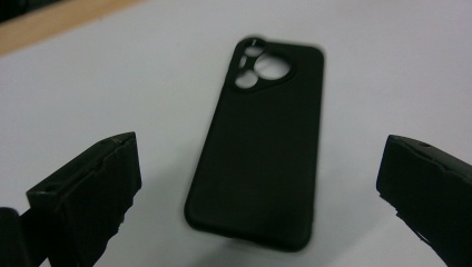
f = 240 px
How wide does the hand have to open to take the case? My estimate is 76 millimetres.
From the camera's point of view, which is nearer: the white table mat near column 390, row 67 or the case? The nearer one is the case.
